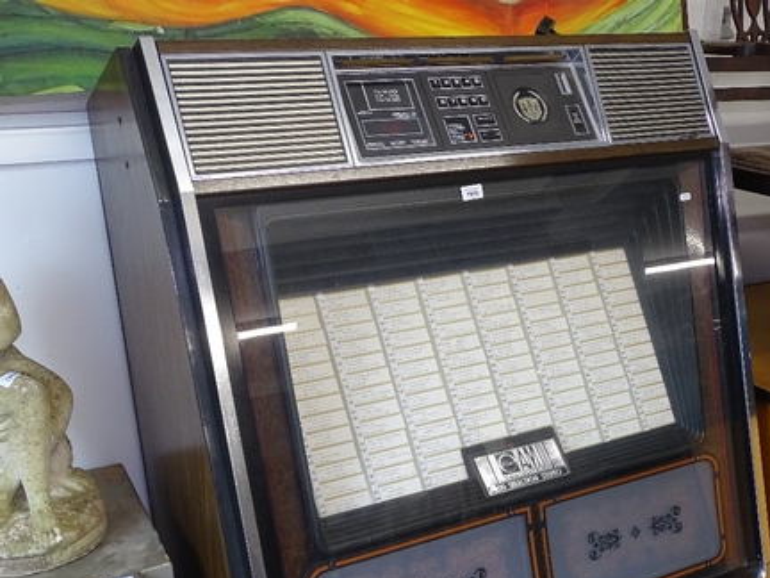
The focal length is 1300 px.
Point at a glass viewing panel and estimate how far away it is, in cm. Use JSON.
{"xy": [482, 405], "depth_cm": 224.0}
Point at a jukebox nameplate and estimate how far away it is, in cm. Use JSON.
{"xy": [517, 462], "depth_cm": 223.8}
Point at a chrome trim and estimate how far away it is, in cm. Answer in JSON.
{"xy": [220, 380], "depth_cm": 195.4}
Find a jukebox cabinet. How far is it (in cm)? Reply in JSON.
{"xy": [439, 391], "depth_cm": 221.1}
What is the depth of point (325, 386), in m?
2.110
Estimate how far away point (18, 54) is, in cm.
218.6
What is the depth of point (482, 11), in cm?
255.3
